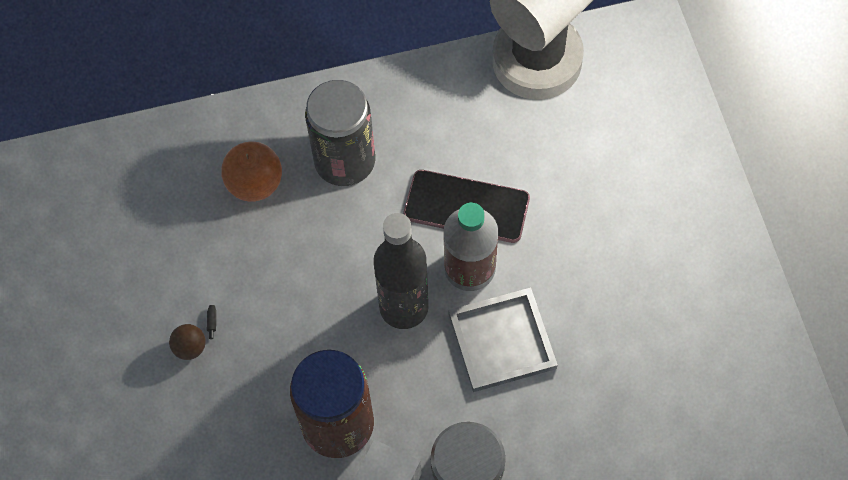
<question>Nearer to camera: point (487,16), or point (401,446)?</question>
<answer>point (401,446)</answer>
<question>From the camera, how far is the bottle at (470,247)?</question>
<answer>5.3 feet</answer>
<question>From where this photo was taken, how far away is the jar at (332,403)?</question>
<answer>4.9 feet</answer>
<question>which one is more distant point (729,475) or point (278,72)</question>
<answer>point (278,72)</answer>
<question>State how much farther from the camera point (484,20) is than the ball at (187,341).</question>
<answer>3.2 feet</answer>
